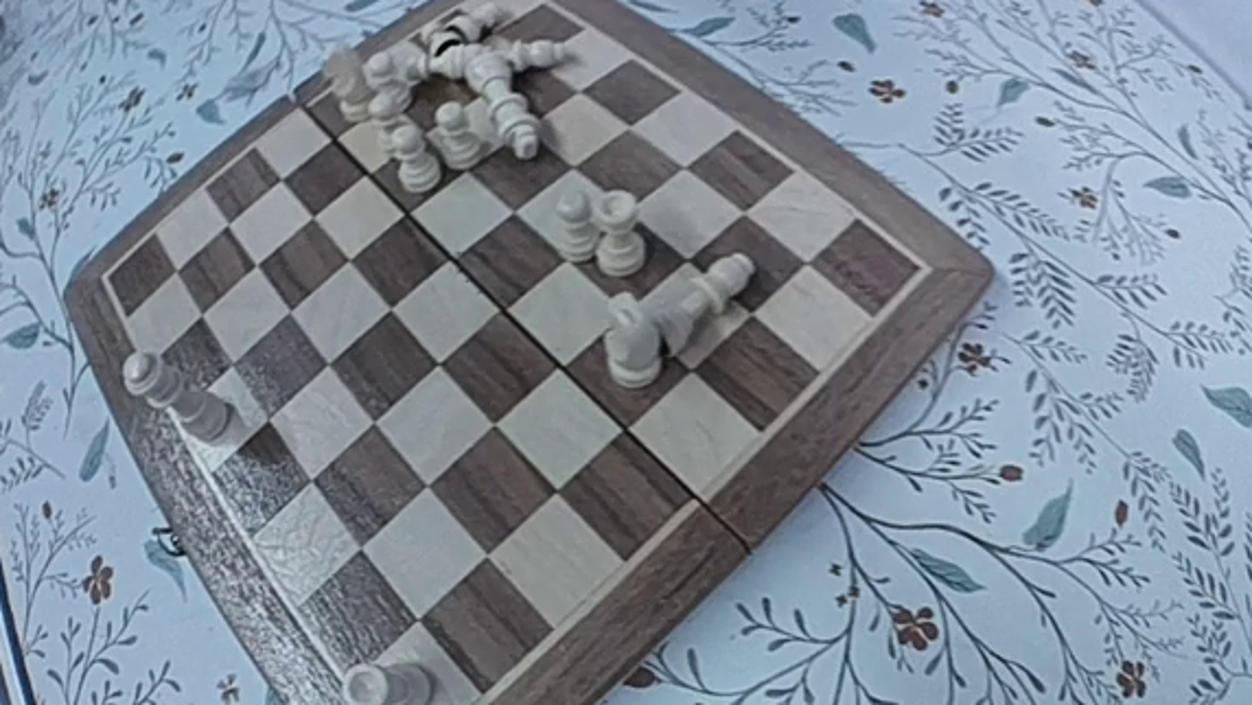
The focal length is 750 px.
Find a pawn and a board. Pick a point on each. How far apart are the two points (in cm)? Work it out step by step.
Pawn: at (624, 248), depth ≈ 24.8 cm
Board: at (438, 491), depth ≈ 22.7 cm
Gap across the image ≈ 9.9 cm
Depth gap = 24.8 − 22.7 = 2.1 cm
Total distance = √(gap across the image² + depth gap²) = √(9.9² + 2.1²) = 10.1 cm
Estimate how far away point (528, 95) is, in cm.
29.4
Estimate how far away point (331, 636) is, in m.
0.209
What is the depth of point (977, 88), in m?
0.330
